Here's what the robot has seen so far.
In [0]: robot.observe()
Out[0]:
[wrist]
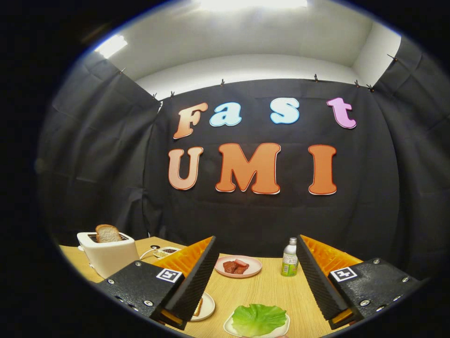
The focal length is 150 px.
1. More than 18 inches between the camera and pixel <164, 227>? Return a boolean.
true
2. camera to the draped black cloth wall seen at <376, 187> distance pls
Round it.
22 inches
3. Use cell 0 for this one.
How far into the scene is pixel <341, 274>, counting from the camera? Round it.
2 inches
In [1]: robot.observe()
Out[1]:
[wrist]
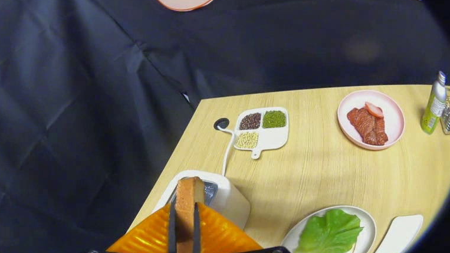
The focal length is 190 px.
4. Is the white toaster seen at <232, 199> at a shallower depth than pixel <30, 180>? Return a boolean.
true
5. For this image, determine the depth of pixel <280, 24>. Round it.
21 inches
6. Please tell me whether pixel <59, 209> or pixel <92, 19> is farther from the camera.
pixel <92, 19>
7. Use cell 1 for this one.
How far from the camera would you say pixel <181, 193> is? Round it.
5 inches
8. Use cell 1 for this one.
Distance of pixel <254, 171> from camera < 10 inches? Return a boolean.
false
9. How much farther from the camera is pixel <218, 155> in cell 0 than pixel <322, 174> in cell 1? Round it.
23 inches
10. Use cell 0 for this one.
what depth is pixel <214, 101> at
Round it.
46 inches
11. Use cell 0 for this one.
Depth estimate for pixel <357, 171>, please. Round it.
25 inches
